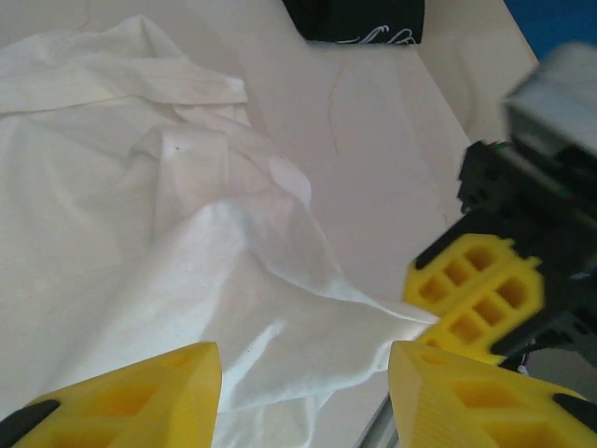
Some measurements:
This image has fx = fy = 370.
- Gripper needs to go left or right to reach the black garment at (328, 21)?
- right
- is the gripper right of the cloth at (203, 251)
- yes
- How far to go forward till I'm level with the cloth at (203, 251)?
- about 84 mm
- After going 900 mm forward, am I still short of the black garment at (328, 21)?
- no
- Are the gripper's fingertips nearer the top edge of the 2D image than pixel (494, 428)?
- yes
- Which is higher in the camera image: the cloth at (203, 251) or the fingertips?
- the cloth at (203, 251)
